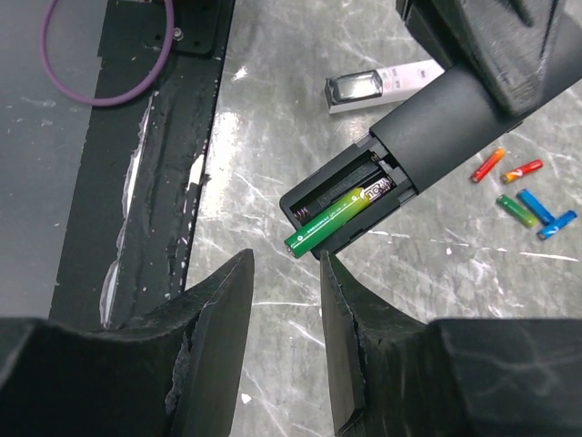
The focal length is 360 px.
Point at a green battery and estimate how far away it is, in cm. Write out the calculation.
Pixel: (335, 218)
Opposite edges: (289, 252), (388, 177)
Size in pixels = √((388 - 289)² + (252 - 177)²) = 124 px
Actual size ≈ 5.6 cm
Distance from the camera = focal length × actual size / size in pixels = 360 × 5.6 / 124 = 16.3 cm
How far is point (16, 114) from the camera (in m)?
0.35
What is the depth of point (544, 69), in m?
0.15
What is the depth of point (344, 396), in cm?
7.3
